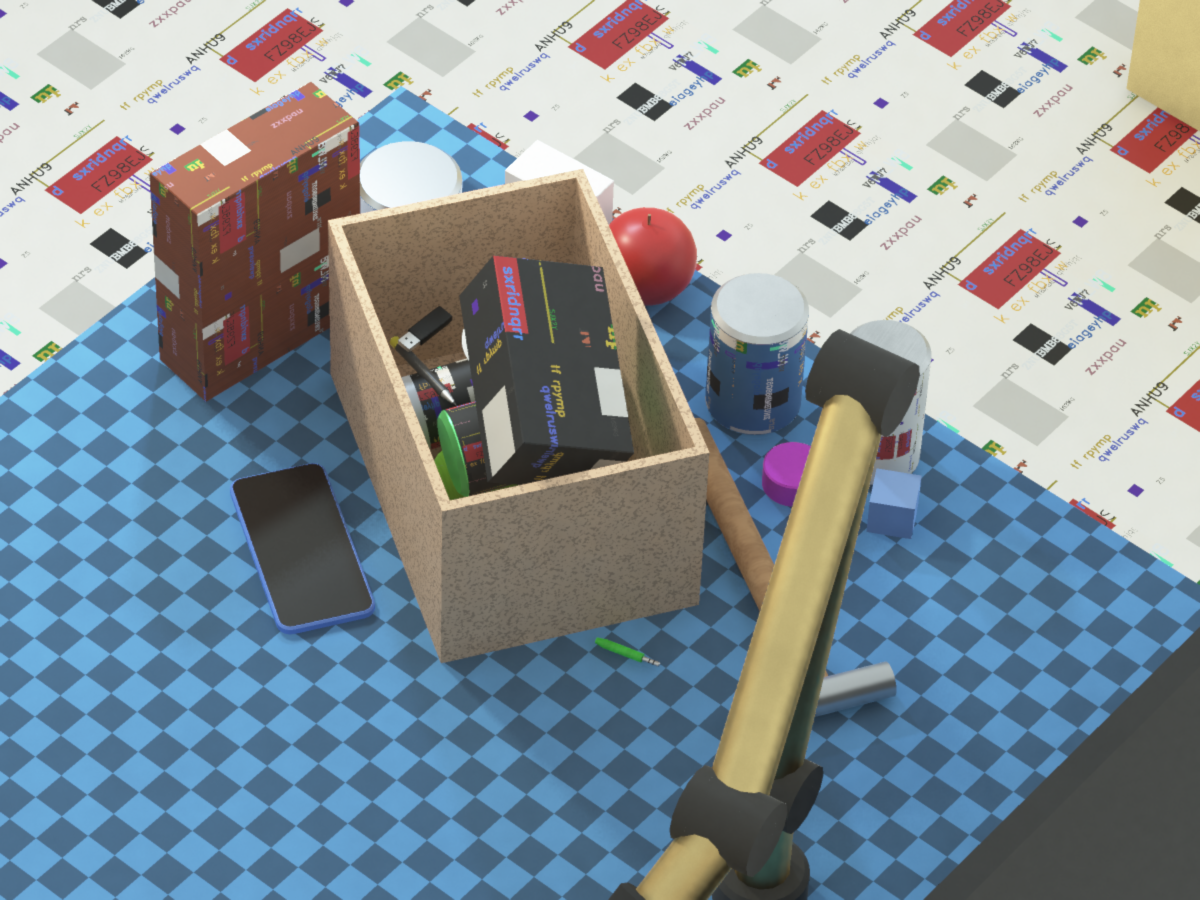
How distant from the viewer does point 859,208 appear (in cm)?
513.6

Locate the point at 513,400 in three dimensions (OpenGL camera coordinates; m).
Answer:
(-0.062, 0.035, -3.502)

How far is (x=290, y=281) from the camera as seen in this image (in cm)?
374.4

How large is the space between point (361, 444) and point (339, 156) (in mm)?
220

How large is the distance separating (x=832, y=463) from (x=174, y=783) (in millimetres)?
635

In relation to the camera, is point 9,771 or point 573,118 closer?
point 9,771

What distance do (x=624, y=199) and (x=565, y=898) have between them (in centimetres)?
177.3

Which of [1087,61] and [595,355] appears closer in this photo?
[595,355]

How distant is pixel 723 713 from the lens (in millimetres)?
3575

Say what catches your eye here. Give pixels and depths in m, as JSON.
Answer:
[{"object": "pen", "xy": [422, 370], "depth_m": 3.671}, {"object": "box", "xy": [251, 238], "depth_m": 3.675}]

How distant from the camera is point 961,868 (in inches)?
121.88

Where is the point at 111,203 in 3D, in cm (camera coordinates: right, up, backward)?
(-50.9, 25.7, -510.8)

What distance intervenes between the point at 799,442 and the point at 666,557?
21.2 centimetres

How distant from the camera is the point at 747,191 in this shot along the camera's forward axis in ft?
16.888

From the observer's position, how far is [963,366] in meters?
4.989

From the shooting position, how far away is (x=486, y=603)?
3563mm

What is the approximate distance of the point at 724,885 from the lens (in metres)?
3.428
